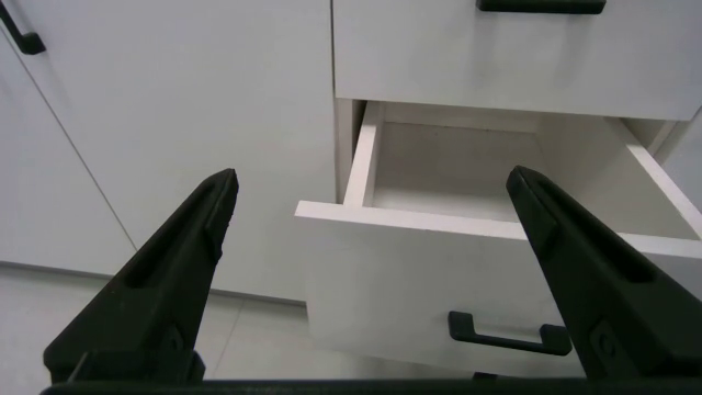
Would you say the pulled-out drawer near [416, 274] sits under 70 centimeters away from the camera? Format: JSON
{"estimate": true}
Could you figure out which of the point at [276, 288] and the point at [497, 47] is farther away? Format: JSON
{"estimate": "point at [276, 288]"}
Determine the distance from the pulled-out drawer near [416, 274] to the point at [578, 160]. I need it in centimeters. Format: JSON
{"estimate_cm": 35.6}
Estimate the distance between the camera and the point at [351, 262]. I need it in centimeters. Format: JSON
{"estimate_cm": 30.2}
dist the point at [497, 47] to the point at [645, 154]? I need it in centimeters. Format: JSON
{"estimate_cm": 21.5}
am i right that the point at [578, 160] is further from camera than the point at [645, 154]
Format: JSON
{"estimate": true}
